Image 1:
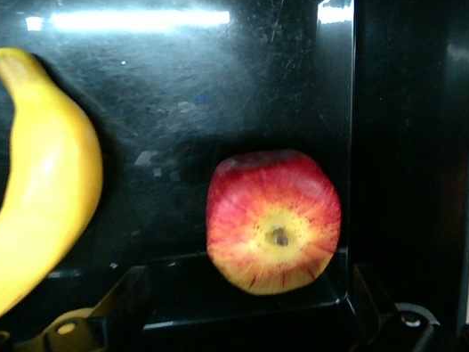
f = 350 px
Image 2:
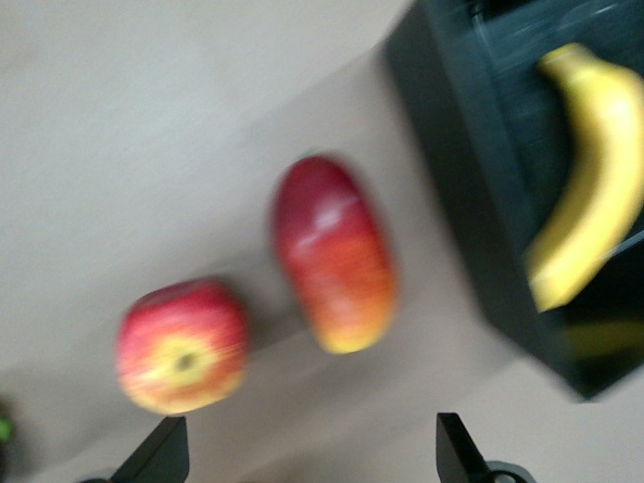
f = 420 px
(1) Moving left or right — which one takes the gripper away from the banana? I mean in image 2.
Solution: left
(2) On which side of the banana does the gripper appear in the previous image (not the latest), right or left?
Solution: right
